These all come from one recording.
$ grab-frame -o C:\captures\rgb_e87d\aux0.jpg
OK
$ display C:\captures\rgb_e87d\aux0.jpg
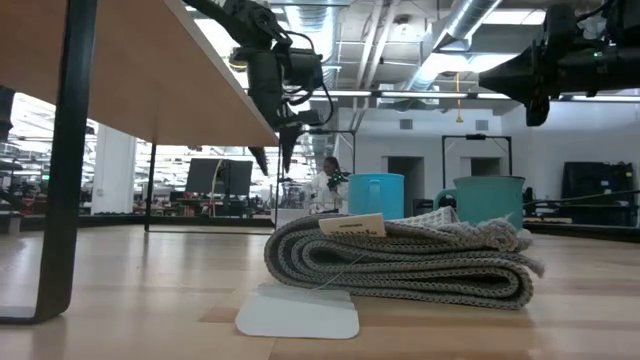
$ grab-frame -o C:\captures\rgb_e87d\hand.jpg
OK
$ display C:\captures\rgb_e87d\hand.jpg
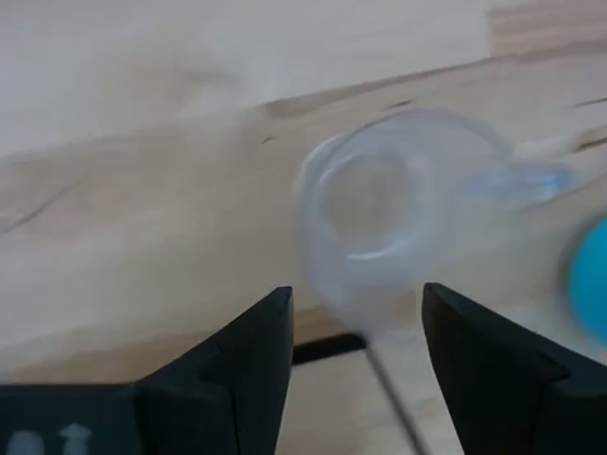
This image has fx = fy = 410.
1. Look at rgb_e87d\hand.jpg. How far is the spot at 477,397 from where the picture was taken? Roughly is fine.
It's about 75 mm away.
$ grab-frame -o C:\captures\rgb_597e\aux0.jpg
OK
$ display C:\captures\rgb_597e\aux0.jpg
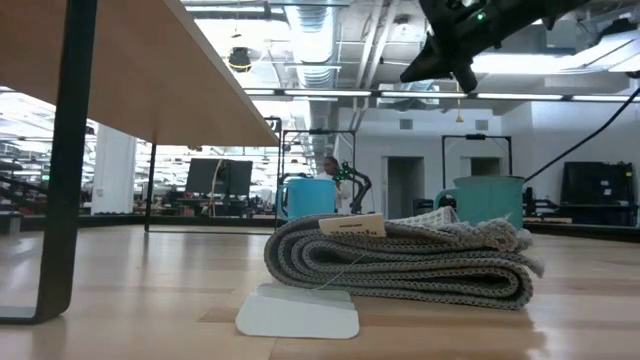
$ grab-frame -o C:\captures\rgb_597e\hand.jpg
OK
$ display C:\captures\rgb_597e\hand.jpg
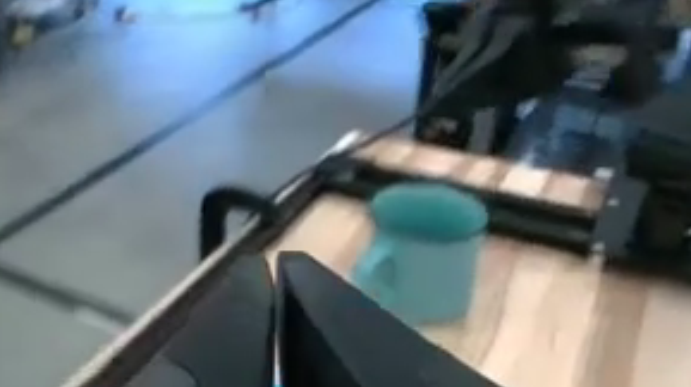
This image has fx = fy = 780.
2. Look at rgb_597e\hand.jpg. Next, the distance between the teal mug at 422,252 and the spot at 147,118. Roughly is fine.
Somewhere around 2753 mm.
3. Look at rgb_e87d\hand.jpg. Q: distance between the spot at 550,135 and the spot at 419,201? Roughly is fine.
Close to 77 mm.
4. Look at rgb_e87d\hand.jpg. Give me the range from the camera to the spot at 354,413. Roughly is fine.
About 227 mm.
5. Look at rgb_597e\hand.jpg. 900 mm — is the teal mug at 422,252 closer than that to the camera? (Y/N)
Y
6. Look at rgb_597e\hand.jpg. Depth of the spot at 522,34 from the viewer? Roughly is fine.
Depth: 513 mm.
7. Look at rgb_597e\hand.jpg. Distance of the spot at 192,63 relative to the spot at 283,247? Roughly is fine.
Roughly 3243 mm in a straight line.
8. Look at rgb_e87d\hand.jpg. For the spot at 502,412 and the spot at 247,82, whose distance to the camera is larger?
The spot at 247,82 is the more distant one.
